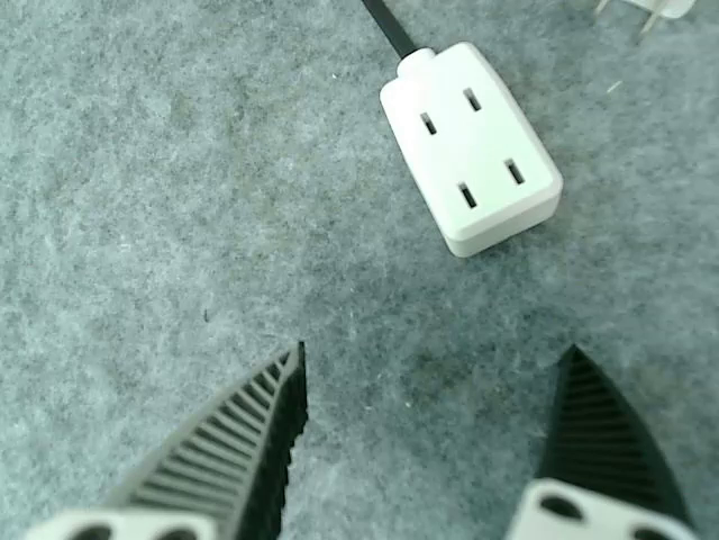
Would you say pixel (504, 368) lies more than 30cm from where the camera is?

No.

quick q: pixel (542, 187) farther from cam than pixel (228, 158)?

No.

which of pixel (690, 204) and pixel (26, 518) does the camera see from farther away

pixel (26, 518)

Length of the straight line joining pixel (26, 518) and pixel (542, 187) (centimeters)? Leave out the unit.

19.1

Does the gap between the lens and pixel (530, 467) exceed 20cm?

No.

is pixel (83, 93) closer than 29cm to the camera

Yes.

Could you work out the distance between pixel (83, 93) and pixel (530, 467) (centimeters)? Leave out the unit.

19.3

